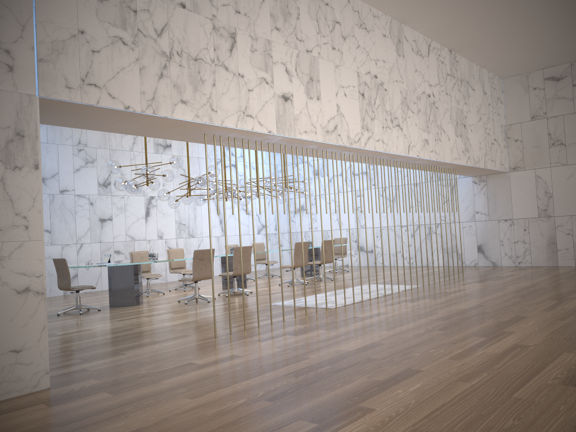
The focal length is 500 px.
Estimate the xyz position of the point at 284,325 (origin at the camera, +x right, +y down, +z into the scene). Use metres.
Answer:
(-0.04, 1.43, 6.51)

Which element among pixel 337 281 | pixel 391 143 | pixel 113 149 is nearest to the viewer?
pixel 391 143

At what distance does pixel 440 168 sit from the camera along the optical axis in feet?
35.2

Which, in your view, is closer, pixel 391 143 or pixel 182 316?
pixel 182 316

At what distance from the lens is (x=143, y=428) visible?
3168mm

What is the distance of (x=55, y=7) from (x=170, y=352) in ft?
11.6

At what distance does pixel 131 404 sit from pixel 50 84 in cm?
281

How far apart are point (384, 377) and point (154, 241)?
11.3 meters

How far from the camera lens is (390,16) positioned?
9001 mm

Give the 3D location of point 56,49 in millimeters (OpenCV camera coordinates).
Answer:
(-2068, -1485, 4457)

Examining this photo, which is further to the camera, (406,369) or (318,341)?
(318,341)

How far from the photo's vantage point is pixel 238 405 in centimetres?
350

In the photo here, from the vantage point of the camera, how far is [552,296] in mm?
7697

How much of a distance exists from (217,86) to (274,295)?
16.8 ft

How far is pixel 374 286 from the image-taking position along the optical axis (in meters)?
10.3

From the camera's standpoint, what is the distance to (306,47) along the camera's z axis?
713 cm

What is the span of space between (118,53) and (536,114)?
11.3 m

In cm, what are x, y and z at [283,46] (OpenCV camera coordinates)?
(-6, -229, 677)

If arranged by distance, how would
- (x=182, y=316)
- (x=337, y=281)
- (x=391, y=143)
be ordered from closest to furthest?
(x=182, y=316) → (x=391, y=143) → (x=337, y=281)

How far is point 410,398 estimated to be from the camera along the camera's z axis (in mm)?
3450

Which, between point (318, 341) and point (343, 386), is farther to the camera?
point (318, 341)

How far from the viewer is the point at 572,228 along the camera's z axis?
12.2 metres

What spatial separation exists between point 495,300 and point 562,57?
24.2 ft
